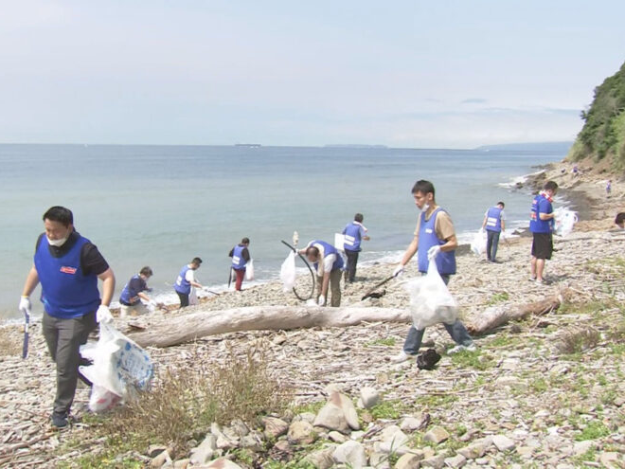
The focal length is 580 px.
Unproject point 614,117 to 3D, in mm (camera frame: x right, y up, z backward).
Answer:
(24263, 9365, -45662)

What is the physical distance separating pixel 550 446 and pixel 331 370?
2613 millimetres

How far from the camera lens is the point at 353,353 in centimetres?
678

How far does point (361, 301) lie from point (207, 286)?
381 inches

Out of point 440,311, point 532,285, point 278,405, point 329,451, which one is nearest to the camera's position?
point 329,451

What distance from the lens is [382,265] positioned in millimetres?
20058

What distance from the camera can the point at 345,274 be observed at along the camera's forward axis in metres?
16.4

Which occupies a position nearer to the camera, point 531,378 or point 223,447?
point 223,447

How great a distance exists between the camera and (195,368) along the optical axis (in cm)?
658

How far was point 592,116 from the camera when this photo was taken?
5335 cm

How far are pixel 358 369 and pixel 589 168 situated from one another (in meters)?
50.2

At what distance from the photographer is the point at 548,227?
10.8 metres

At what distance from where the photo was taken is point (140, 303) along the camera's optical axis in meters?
14.4

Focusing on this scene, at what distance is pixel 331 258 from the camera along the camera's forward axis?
10.3 meters

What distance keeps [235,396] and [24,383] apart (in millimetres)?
3031

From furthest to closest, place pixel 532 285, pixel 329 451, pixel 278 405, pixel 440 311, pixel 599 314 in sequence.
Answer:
1. pixel 532 285
2. pixel 599 314
3. pixel 440 311
4. pixel 278 405
5. pixel 329 451

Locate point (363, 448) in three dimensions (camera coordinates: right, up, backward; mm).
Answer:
(363, -1528, -4112)

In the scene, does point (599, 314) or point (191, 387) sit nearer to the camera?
point (191, 387)

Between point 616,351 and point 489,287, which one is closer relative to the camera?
point 616,351

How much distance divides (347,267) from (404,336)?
28.5 feet

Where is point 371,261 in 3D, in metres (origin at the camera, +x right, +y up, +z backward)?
(2.44, -1.09, -23.61)

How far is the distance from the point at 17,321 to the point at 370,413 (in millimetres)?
14595

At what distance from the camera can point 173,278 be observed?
72.8ft
